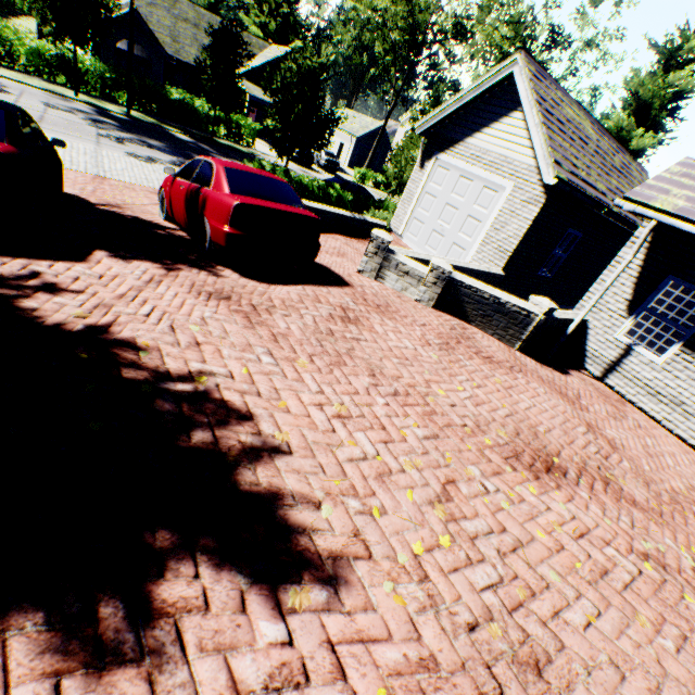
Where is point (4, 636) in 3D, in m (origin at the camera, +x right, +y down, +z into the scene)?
(-1.58, 1.34, 1.61)

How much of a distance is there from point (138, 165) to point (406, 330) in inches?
529

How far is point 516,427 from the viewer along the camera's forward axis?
475 centimetres

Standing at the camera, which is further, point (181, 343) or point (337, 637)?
point (181, 343)

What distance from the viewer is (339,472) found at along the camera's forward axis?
304 cm

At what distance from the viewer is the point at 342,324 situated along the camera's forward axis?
531 cm

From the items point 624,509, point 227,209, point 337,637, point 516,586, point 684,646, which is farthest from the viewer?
point 227,209

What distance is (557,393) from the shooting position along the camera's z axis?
6473 mm

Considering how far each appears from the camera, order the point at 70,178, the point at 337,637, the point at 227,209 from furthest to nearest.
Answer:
1. the point at 70,178
2. the point at 227,209
3. the point at 337,637

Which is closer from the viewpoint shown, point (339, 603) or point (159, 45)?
point (339, 603)

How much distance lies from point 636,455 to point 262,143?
3551 centimetres

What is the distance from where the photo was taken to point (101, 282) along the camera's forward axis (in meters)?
4.35

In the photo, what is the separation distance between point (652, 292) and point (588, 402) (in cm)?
298

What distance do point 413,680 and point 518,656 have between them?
0.84 metres

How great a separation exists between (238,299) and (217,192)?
2088 mm

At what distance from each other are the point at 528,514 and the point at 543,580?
65 centimetres

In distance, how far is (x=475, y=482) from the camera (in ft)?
11.6

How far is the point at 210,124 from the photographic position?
24.8 meters

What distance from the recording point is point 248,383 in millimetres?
3527

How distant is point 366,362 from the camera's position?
4.66 metres

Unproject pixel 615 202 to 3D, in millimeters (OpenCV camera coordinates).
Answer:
(5233, -2834, 6793)

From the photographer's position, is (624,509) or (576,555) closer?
(576,555)

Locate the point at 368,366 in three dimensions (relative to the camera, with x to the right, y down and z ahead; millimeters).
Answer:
(280, 251, 4594)
